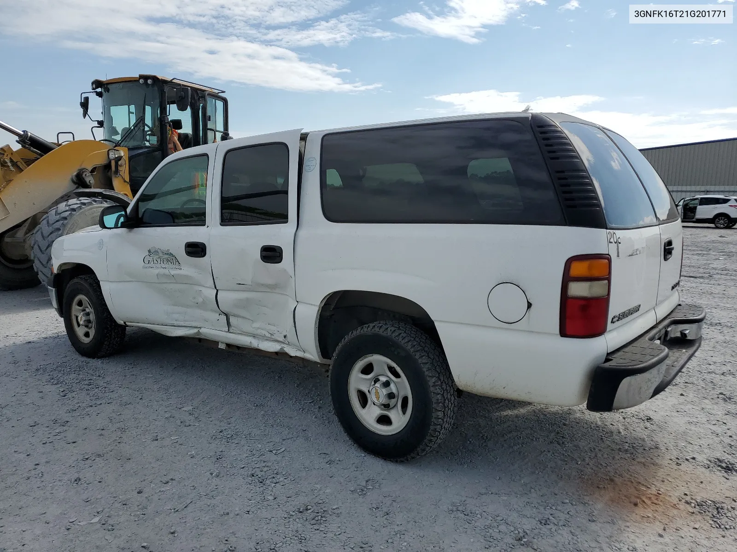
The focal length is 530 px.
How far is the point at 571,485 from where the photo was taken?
9.46ft

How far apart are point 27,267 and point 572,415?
8699 millimetres

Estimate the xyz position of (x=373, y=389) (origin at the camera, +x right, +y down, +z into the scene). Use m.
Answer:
(0.03, 0.67, 3.15)

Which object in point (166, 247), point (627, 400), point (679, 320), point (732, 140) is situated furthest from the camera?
point (732, 140)

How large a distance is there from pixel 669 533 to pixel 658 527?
53mm

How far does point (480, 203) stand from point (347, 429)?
158 centimetres

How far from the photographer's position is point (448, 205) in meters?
2.89

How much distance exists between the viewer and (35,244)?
7.29 m

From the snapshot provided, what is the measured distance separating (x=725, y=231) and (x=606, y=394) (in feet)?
77.4

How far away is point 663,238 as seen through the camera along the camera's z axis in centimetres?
314

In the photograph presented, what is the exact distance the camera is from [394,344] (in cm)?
299

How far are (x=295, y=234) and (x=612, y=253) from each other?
190 cm

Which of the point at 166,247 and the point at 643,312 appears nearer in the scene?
the point at 643,312

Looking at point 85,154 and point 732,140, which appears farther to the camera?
point 732,140

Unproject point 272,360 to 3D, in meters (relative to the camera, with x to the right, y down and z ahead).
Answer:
(-0.90, 0.80, 5.04)

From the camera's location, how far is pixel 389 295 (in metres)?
3.17

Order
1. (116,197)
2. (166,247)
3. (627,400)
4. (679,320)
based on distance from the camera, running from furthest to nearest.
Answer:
1. (116,197)
2. (166,247)
3. (679,320)
4. (627,400)

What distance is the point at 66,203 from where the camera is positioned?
750cm

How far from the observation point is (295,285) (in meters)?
3.50

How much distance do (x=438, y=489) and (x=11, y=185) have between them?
322 inches

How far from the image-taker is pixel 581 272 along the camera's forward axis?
248cm

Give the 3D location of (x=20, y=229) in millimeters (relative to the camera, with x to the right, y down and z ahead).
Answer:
(-5503, -738, 8422)

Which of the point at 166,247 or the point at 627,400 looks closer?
the point at 627,400
